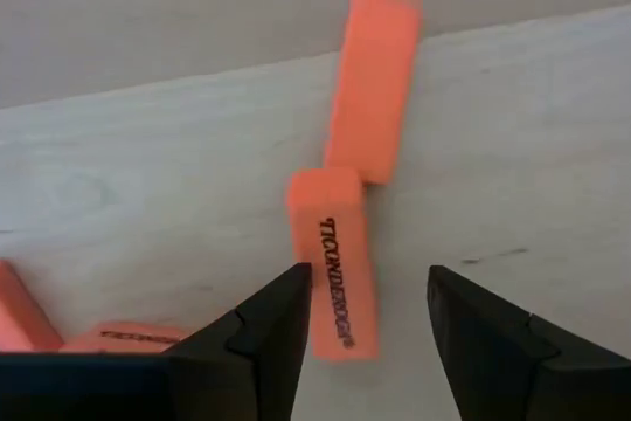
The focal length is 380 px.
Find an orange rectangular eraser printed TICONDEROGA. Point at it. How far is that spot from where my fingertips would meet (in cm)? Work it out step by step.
Where the fingertips would meet: at (368, 280), depth ≈ 11.0 cm
Orange rectangular eraser printed TICONDEROGA: at (325, 191), depth ≈ 10.7 cm
Ahead = object depth - fingertip depth = 10.7 - 11.0 = -0.3 cm
Right of the fingertips ≈ -1.2 cm
Down from the fingertips ≈ -2.6 cm
Straight-line distance = √(ahead² + right² + down²) = √((-0.3)² + (-1.2)² + (-2.6)²) = 2.9 cm
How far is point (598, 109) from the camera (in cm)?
12.3
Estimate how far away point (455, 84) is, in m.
0.122
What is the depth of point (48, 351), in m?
0.119
